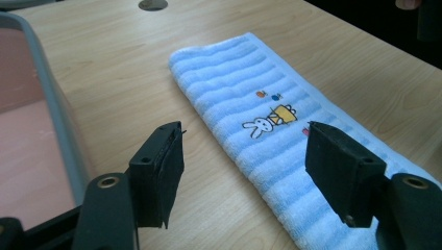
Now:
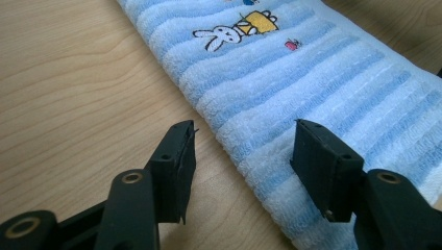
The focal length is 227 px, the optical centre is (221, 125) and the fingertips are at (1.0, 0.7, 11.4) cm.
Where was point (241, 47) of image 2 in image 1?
[273, 134]
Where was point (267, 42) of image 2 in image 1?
[290, 130]
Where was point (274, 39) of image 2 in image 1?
[295, 127]
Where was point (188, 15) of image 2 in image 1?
[237, 111]
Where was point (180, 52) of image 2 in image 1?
[236, 140]
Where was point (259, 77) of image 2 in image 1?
[287, 156]
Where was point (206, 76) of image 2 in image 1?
[255, 157]
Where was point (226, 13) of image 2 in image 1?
[261, 107]
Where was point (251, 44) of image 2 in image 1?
[280, 132]
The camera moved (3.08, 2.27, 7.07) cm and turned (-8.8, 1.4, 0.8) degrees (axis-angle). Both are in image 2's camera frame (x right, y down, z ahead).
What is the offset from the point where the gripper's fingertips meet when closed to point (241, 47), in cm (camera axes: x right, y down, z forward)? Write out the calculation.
In image 1: (273, 134)
Lens distortion: small
With the camera's turn undone = (273, 134) rotated by (8.8, -1.4, -0.8) degrees = (267, 98)
Shift in y = 98 - 47 = 51 px
Pixels from centre = 98 - 125 = -27 px
Depth = (focal length · move down - pixels from centre · move ahead) / shift = (227 · 2.27 - (-27) · 7.07) / 51 = (515.29 - (-190.89)) / 51 = 706.18 / 51 = 13.8 cm
Right of the camera = (x - centre x) · depth / focal length = (241 - 221) · 13.8 / 227 = 1.2 cm
Down from the camera = (y - centre y) · depth / focal length = (47 - 125) · 13.8 / 227 = -4.7 cm
From the fingertips = (right, down, depth) - fingertips = (1.2, -4.7, 13.8) - (1.0, 0.7, 11.4) = (0.2, -5.4, 2.4) cm
Would the fingertips close on that exact spot? no
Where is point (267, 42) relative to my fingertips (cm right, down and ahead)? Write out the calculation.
In image 1: (290, 130)
Lens distortion: small
With the camera's turn undone = (290, 130) rotated by (8.8, -1.4, -0.8) degrees = (284, 94)
Shift in y = 94 - 42 = 52 px
Pixels from centre = 94 - 125 = -31 px
Depth = (focal length · move down - pixels from centre · move ahead) / shift = (227 · 2.27 - (-31) · 7.07) / 52 = (515.29 - (-219.17)) / 52 = 734.46 / 52 = 14.1 cm
Right of the camera = (x - centre x) · depth / focal length = (267 - 221) · 14.1 / 227 = 2.9 cm
Down from the camera = (y - centre y) · depth / focal length = (42 - 125) · 14.1 / 227 = -5.2 cm
From the fingertips = (right, down, depth) - fingertips = (2.9, -5.2, 14.1) - (1.0, 0.7, 11.4) = (1.9, -5.9, 2.7) cm
Would the fingertips close on that exact spot? no
